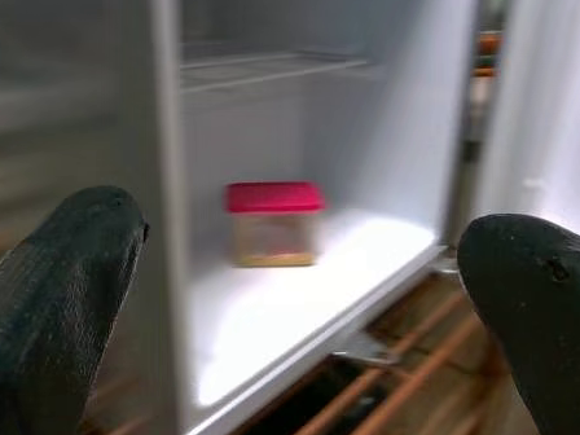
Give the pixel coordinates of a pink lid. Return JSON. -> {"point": [275, 196]}
